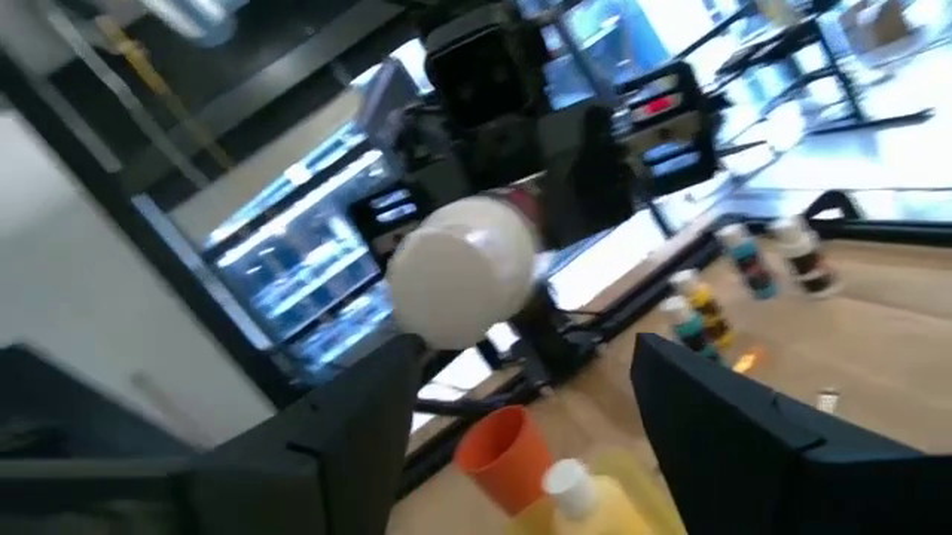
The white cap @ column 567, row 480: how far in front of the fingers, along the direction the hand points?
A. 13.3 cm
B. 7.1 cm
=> A. 13.3 cm
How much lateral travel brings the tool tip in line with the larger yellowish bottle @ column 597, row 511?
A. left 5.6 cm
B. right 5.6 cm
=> B. right 5.6 cm
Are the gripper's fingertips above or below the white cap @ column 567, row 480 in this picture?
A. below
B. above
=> B. above
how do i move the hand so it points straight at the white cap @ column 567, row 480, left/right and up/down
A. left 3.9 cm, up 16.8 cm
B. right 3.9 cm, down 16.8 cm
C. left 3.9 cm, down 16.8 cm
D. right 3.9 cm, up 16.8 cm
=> B. right 3.9 cm, down 16.8 cm
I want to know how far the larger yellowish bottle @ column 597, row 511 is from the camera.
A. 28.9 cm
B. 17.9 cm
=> A. 28.9 cm
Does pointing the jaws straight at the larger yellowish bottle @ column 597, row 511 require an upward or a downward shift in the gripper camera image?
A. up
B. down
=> B. down
